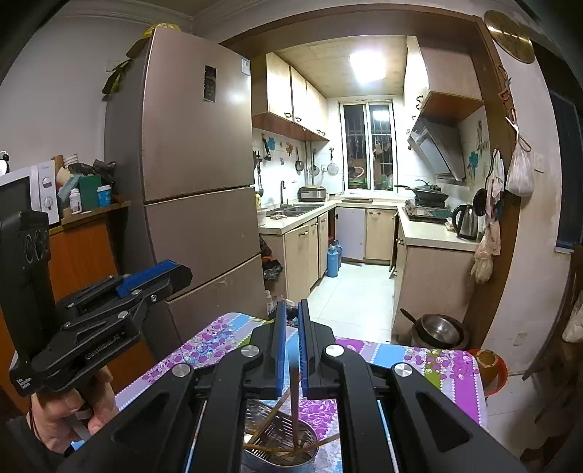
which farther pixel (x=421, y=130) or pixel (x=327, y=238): Pixel (x=327, y=238).
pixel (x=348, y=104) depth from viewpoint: 2.70 meters.
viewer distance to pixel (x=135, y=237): 0.71 meters.
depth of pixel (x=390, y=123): 2.59 meters.
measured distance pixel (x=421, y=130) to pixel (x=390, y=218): 1.17 meters.
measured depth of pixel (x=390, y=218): 2.46 meters.
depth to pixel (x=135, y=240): 0.71 meters.
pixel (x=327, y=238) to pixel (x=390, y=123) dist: 1.94 meters.
